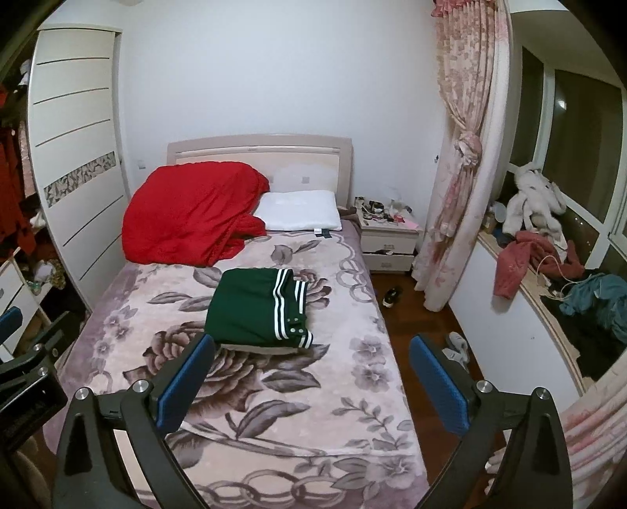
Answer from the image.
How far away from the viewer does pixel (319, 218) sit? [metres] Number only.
1.6
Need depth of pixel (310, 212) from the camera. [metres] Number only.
1.6
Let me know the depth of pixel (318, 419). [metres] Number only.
0.7
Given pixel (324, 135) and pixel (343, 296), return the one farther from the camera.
pixel (324, 135)
